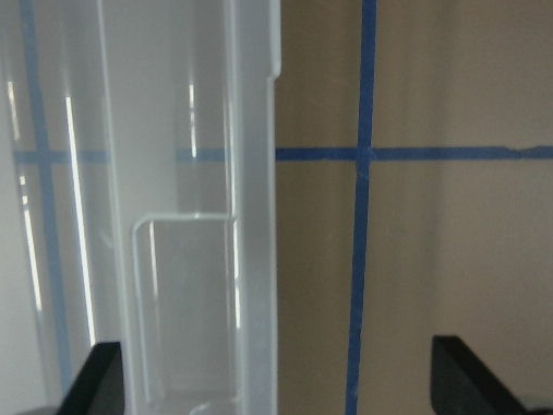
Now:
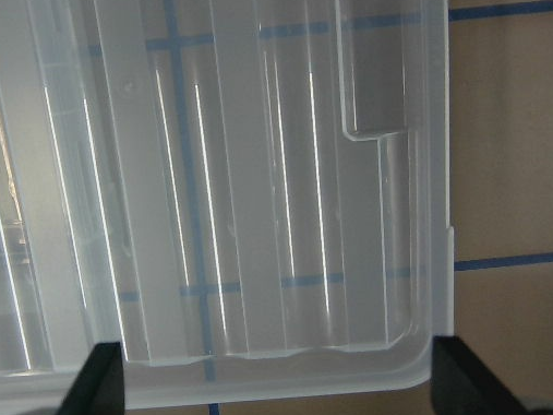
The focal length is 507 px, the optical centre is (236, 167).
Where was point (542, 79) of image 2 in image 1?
[480, 235]
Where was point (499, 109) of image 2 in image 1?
[426, 264]
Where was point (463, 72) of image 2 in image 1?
[386, 219]
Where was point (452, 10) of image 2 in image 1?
[378, 148]
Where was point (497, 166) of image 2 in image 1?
[421, 326]
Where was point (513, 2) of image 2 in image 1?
[452, 146]
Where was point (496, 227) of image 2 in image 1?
[415, 391]
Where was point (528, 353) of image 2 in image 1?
out of view
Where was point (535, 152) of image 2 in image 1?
[466, 314]
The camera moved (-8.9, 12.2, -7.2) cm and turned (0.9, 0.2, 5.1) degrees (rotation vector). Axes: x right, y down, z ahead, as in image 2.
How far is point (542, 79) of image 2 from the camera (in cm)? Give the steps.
Match in image 1: (480, 235)
Lens distortion: small
With the camera's turn undone = (480, 235) rotated by (-0.9, -0.2, -5.1) degrees = (484, 221)
Parallax in y = 221 - 79 = 142 px
Pixels from centre = 221 - 167 = 54 px
Depth = (focal length * move down - pixels from centre * move ahead) / parallax = (507 * 12.2 - 54 * (-7.2)) / 142 = (6185.4 - (-388.8)) / 142 = 6574.2 / 142 = 46.3 cm
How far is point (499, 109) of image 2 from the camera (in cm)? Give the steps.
Match in image 1: (426, 264)
Lens distortion: small
With the camera's turn undone = (426, 264) rotated by (-0.9, -0.2, -5.1) degrees = (433, 255)
Parallax in y = 255 - 109 = 146 px
Pixels from centre = 255 - 167 = 88 px
Depth = (focal length * move down - pixels from centre * move ahead) / parallax = (507 * 12.2 - 88 * (-7.2)) / 146 = (6185.4 - (-633.6)) / 146 = 6819 / 146 = 46.7 cm
